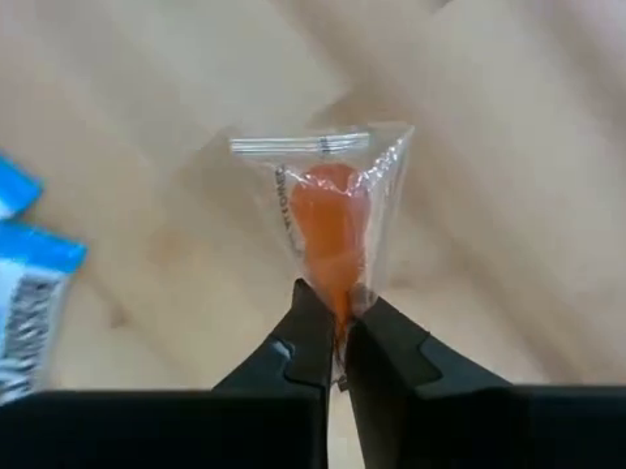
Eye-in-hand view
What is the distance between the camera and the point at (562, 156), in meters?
0.172
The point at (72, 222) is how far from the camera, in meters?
0.172
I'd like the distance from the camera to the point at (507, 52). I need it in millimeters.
164
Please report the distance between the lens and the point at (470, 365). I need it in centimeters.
6.6
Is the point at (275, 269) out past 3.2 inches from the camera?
Yes
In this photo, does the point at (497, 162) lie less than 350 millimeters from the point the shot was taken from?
Yes
